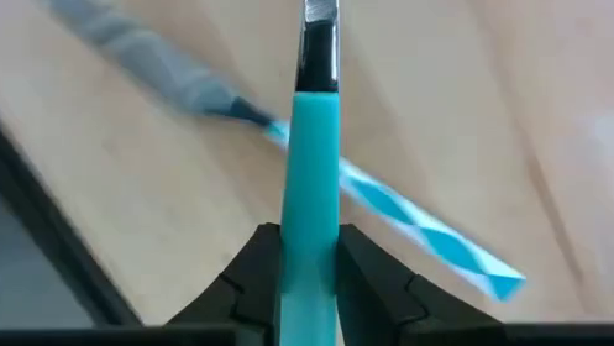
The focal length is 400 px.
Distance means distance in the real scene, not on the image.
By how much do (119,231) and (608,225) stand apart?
0.661ft

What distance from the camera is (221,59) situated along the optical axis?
15.1 centimetres

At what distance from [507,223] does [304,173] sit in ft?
0.379

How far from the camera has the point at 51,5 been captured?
14.5 cm

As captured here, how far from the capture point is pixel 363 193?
0.516 feet

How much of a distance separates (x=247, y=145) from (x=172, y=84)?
3.7 cm

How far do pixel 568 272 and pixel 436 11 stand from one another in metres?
0.120

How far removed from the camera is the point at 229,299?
0.214ft

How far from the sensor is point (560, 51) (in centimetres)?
15.3

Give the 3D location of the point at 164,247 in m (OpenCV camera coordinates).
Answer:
(-0.061, 0.032, 0.168)

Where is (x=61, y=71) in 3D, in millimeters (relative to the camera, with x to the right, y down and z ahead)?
(-96, -40, 150)

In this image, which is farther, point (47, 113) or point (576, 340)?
point (47, 113)

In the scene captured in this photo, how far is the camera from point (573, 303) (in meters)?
0.176

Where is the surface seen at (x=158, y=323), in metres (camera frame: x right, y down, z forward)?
(-0.067, 0.068, 0.176)

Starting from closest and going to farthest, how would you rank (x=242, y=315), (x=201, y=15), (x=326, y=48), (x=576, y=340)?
(x=576, y=340), (x=242, y=315), (x=326, y=48), (x=201, y=15)

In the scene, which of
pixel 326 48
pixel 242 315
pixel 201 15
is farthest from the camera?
pixel 201 15

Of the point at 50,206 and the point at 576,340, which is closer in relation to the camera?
the point at 576,340

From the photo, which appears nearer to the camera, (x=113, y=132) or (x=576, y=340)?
(x=576, y=340)

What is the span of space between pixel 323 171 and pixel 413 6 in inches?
3.59

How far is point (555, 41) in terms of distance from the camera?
0.152 meters

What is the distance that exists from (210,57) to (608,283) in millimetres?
187

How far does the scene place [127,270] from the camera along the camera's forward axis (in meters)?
0.170

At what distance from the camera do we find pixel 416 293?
0.229 feet
